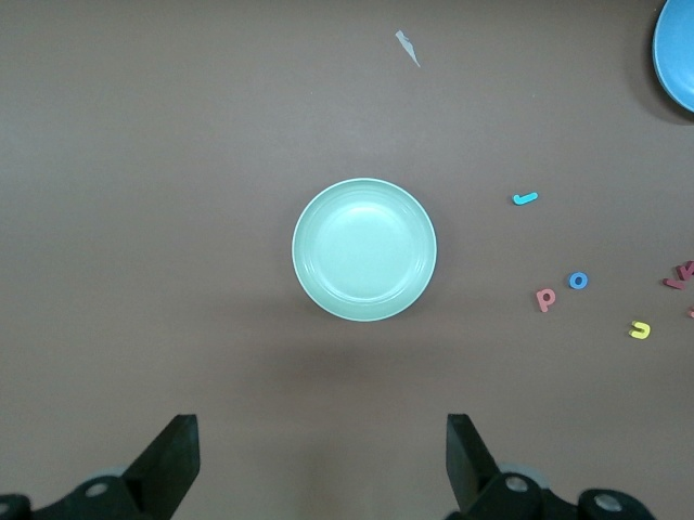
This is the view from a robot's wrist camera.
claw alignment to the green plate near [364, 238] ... Right: 3 centimeters, then up: 6 centimeters
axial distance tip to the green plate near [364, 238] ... 44 centimeters
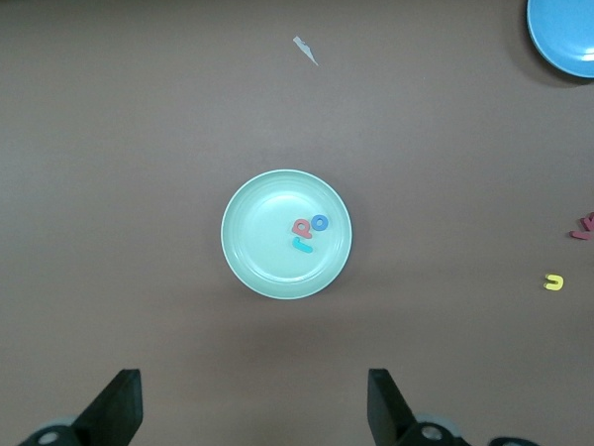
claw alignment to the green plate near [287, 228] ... Right: 2 centimeters, then up: 3 centimeters
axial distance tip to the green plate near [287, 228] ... 44 centimeters
